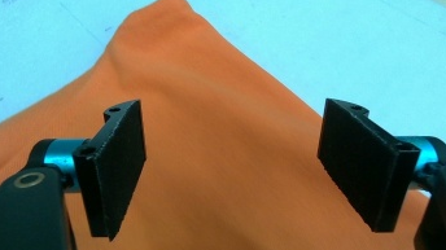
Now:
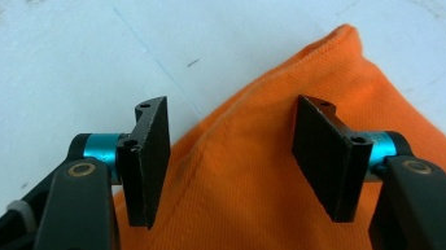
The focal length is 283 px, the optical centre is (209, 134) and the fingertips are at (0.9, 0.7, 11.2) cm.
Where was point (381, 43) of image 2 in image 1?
[217, 12]
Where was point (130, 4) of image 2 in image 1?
[71, 0]
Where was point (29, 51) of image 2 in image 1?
[4, 29]
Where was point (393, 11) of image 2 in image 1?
out of view
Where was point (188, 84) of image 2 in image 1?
[105, 40]
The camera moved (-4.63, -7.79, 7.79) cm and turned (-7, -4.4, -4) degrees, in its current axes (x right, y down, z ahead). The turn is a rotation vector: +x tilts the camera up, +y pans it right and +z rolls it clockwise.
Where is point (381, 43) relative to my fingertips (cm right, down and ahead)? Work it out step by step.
Same point in image 1: (217, 12)
Lens distortion: small
Corrected for the turn = (217, 12) rotated by (7, 4.4, 4) degrees = (250, -31)
Shift in x = 250 - 381 = -131 px
Pixels from centre = 250 - 209 = 41 px
Depth = (focal length * move right - pixels from centre * move ahead) / shift = (283 * (-4.63) - 41 * 7.79) / (-131) = (-1310.29 - 319.39) / (-131) = -1629.68 / (-131) = 12.4 cm
Right of the camera = (x - centre x) * depth / focal length = (381 - 209) * 12.4 / 283 = 7.5 cm
Down from the camera = (y - centre y) * depth / focal length = (43 - 134) * 12.4 / 283 = -4.0 cm
Offset = (right, down, depth) - fingertips = (7.5, -4.0, 12.4) - (0.9, 0.7, 11.2) = (6.6, -4.7, 1.2) cm
Is that point where the fingertips would close? no
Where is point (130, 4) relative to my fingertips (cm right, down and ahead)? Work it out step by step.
Same point in image 1: (71, 0)
Lens distortion: small
Corrected for the turn = (71, 0) rotated by (7, 4.4, 4) degrees = (100, -49)
Shift in y = -49 - 4 = -53 px
Pixels from centre = -49 - 134 = -183 px
Depth = (focal length * move down - pixels from centre * move ahead) / shift = (283 * (-7.79) - (-183) * 7.79) / (-53) = (-2204.57 - (-1425.57)) / (-53) = -779 / (-53) = 14.7 cm
Right of the camera = (x - centre x) * depth / focal length = (130 - 209) * 14.7 / 283 = -4.1 cm
Down from the camera = (y - centre y) * depth / focal length = (4 - 134) * 14.7 / 283 = -6.8 cm
Offset = (right, down, depth) - fingertips = (-4.1, -6.8, 14.7) - (0.9, 0.7, 11.2) = (-5.0, -7.5, 3.5) cm
Is that point where the fingertips would close? no
